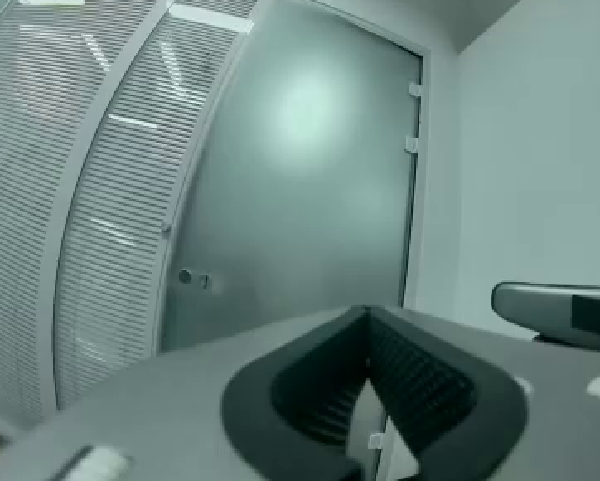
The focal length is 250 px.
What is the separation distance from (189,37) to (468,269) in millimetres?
1463

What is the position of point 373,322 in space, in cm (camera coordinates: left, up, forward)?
(-2.9, -3.5, 10.2)

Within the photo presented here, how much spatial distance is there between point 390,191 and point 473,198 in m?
0.356

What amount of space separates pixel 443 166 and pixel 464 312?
62.5cm

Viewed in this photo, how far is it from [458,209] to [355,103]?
0.646m

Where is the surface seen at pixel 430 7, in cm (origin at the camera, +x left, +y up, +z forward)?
(-71.7, 141.1, 96.3)

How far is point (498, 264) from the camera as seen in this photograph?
0.712 m

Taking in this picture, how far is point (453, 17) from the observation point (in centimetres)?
98.8

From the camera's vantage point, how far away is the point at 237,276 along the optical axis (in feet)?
2.784

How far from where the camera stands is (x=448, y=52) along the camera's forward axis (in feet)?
3.160

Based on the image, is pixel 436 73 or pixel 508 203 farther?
pixel 436 73

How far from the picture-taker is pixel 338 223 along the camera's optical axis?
35.25 inches

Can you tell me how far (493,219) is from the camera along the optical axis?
2.442 feet

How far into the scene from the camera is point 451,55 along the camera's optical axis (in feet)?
3.172

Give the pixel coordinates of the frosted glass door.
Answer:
[304, 116]

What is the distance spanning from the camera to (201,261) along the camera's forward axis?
834 mm
